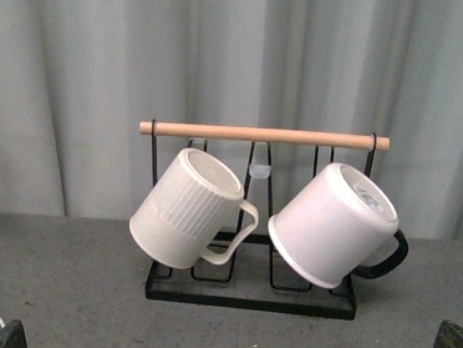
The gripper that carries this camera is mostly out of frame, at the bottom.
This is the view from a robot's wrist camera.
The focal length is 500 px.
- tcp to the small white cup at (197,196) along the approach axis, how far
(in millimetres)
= 331
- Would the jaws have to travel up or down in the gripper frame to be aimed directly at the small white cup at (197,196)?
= down
